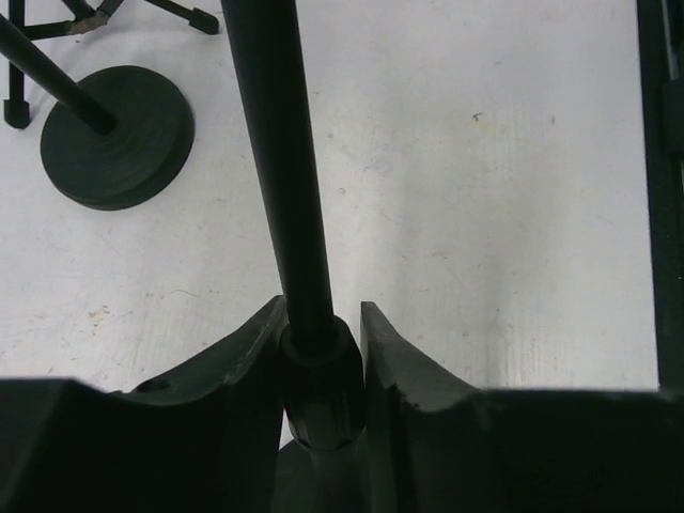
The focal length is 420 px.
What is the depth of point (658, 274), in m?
0.251
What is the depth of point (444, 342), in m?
0.253
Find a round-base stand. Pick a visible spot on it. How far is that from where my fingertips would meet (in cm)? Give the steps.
Where the fingertips would meet: pixel (325, 309), depth ~ 14.9 cm
Round-base stand: pixel (112, 171), depth ~ 29.3 cm
Ahead = object depth - fingertip depth = 29.3 - 14.9 = 14.4 cm
Right of the fingertips ~ -15.5 cm
Down from the fingertips ~ -8.0 cm
Straight-line distance = sqrt(ahead**2 + right**2 + down**2) = sqrt(14.4**2 + (-15.5)**2 + (-8.0)**2) = 22.6 cm
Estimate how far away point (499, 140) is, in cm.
28.2
